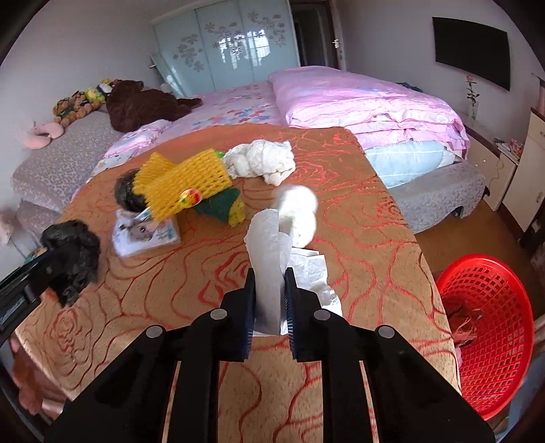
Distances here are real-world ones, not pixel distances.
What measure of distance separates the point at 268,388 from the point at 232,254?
0.109 metres

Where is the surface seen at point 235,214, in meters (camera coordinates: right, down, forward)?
(-0.030, -0.009, 0.183)

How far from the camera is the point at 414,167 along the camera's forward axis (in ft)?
2.134

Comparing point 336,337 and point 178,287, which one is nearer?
point 336,337

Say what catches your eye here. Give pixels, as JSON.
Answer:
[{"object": "red basket", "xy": [486, 340]}]

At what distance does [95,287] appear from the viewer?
0.525 feet

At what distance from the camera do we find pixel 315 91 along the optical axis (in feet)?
2.064

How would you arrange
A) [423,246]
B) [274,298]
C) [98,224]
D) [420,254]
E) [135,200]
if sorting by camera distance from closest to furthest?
[274,298]
[420,254]
[135,200]
[98,224]
[423,246]

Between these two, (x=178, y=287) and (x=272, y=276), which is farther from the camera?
(x=178, y=287)

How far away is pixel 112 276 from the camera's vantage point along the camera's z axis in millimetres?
168

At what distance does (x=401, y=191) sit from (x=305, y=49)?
11.434 ft

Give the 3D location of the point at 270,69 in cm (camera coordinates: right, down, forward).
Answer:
(0.3, -255.3, 275.9)

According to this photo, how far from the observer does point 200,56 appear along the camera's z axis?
8.037ft

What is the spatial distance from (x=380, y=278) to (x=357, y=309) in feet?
0.101

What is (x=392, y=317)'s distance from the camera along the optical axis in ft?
0.371

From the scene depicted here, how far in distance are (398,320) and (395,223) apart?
9.1cm

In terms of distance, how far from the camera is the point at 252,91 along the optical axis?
1.481 meters

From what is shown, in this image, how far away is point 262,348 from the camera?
115 mm
